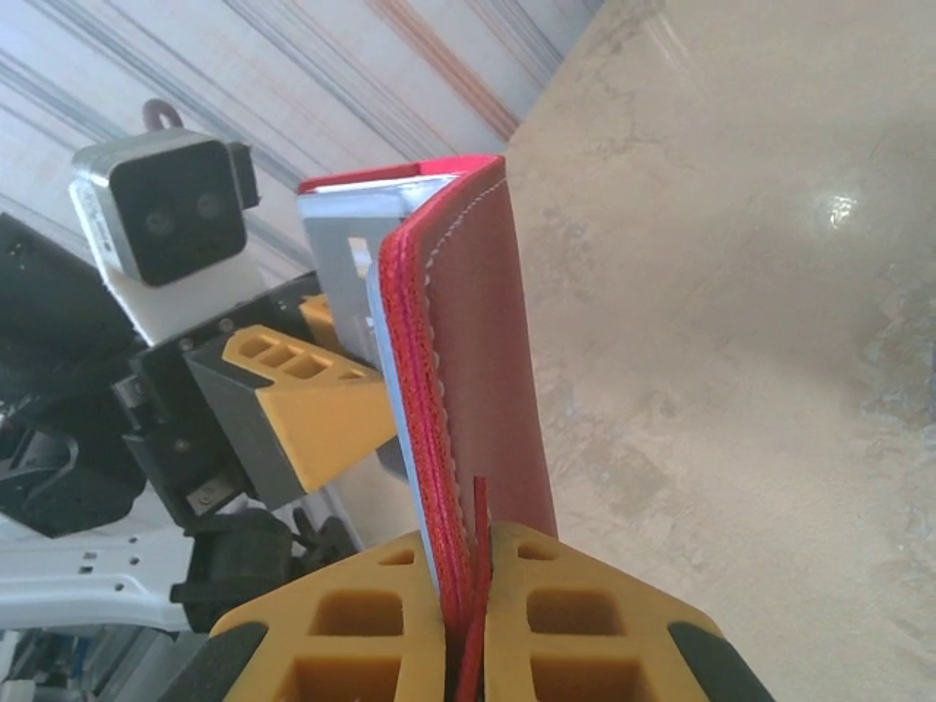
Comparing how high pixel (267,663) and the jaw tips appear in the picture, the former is lower.
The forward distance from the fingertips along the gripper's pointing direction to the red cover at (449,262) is 0.2 inches.
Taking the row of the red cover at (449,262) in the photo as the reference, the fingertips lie below it.
